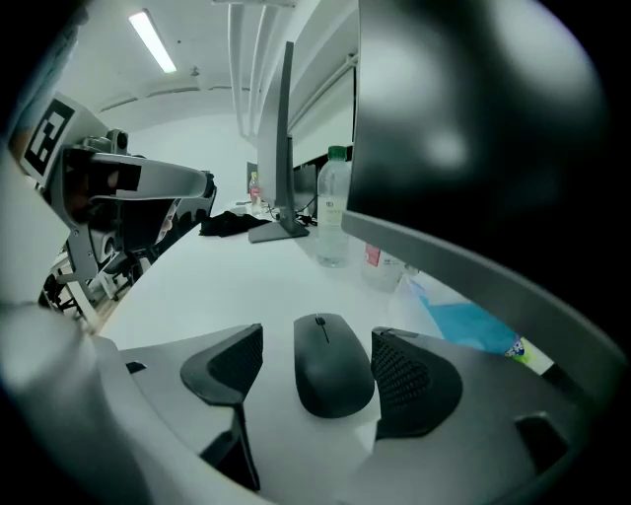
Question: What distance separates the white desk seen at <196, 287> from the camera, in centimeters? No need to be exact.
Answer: 21 centimeters

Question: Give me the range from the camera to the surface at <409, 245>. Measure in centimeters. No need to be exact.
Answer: 6 centimeters

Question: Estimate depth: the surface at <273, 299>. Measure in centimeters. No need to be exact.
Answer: 20 centimeters

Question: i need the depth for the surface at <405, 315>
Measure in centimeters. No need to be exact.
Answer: 13 centimeters

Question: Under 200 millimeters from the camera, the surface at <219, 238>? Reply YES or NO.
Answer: NO

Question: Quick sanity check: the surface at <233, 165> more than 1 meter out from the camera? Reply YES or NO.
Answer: YES

